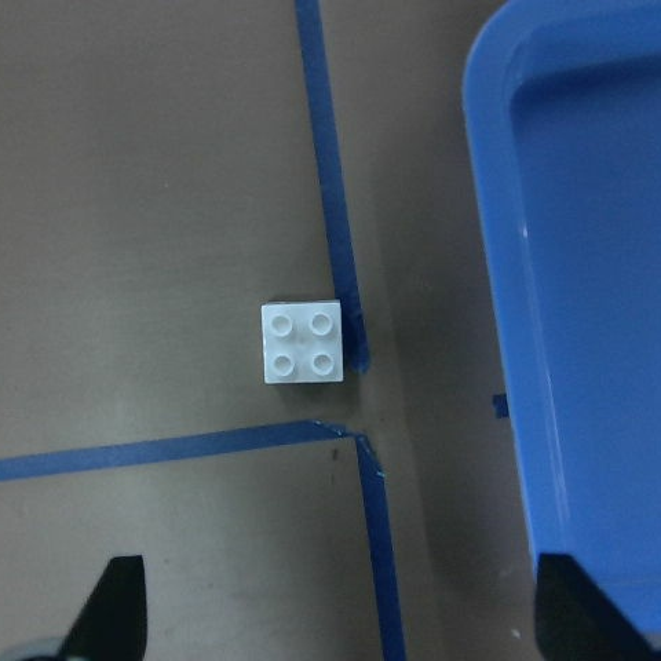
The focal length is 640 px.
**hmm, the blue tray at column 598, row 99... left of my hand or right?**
Right.

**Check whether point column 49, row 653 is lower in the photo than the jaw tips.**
Yes.

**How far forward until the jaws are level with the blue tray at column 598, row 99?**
Around 10.4 centimetres.

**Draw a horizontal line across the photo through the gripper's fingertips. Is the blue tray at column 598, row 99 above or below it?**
Above.

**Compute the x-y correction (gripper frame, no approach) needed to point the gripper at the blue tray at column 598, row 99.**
10.5 centimetres right, 13.7 centimetres up.

